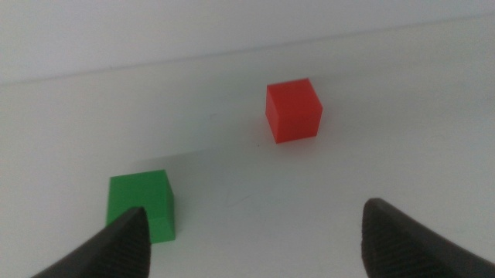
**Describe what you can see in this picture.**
Two plain, brightly coloured blocks, one red and one green, sit apart on a pale, smooth surface. Dark, blurry gripper fingers show at the bottom edge of the view. The rest of the surface is mostly empty.

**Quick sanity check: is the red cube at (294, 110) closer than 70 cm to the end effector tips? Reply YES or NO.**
YES

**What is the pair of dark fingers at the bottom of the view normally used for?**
They are used for gripping and picking up objects.

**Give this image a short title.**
Gripper above two coloured blocks

